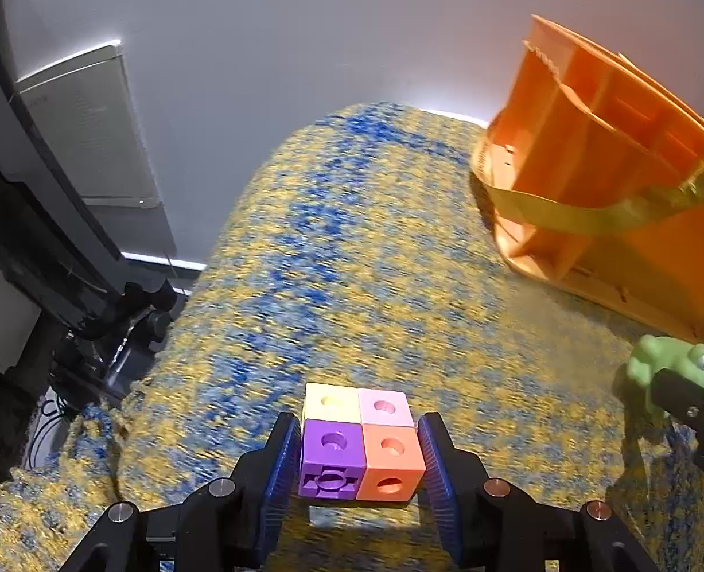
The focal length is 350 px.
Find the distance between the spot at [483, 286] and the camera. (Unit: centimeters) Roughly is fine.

It's roughly 18 cm from the lens.

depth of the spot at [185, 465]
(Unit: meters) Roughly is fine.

That's 0.11 m.

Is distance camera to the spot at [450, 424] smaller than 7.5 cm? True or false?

false

